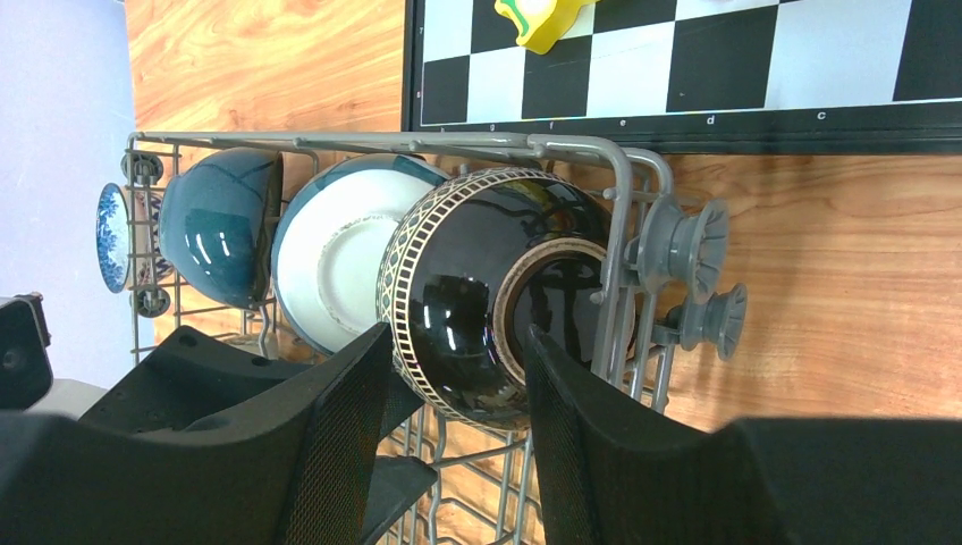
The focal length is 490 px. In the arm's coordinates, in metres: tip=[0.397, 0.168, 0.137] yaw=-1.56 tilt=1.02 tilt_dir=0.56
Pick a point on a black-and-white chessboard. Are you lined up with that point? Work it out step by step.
Black-and-white chessboard: at (747, 76)
Where the gripper would land if lowered vertically: (475, 330)
Error right in the picture ≈ 0.059 m
Error up in the picture ≈ 0.088 m
Picture right, in the arm's axes = (cos(yaw), sin(yaw)) = (cos(-1.56), sin(-1.56)) = (0.011, -1.000)
Picture up, in the arm's axes = (-sin(yaw), cos(yaw)) = (1.000, 0.011)
Move = error right * picture right + error up * picture up = 0.059 * (0.011, -1.000) + 0.088 * (1.000, 0.011) = (0.089, -0.058) m
Target = tip + move = (0.397, 0.168) + (0.089, -0.058) = (0.486, 0.110) m
Distance to move = sqrt(0.089^2 + (-0.058)^2) = 0.106 m
Lined up (within 0.02 m)? 0.106 >= 0.02, so no
